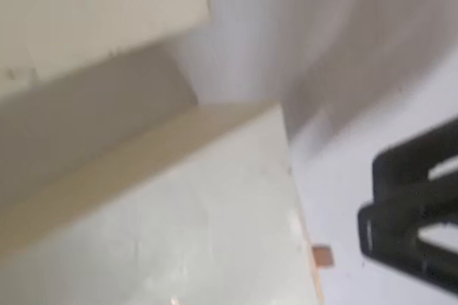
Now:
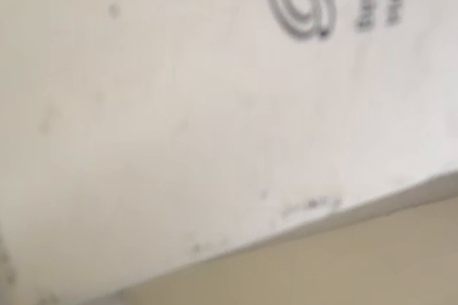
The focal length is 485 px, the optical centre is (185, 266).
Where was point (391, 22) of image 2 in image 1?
out of view
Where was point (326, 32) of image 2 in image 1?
out of view
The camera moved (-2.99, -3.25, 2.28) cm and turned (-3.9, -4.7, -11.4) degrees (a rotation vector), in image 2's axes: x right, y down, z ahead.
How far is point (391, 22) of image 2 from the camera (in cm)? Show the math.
Same point in image 1: out of view, so can't triangulate
Depth ≈ 5.2 cm
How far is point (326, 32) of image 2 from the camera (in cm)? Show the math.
Same point in image 1: out of view, so can't triangulate
Depth ≈ 5.0 cm
